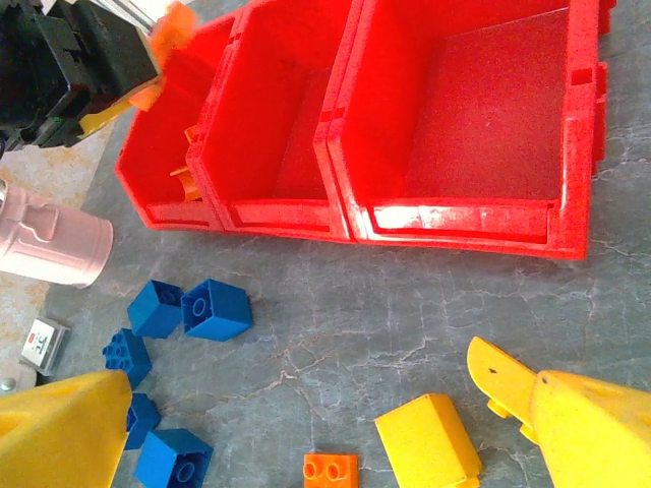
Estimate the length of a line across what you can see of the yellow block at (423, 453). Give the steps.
Real span ~ 4.0 cm
Edge pixels: (393, 467), (466, 434)
Span in pixels = sqrt((466 - 393)**2 + (467 - 434)**2) = 80 px
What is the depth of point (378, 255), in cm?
26.6
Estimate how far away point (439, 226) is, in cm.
20.8
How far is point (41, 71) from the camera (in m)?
0.223
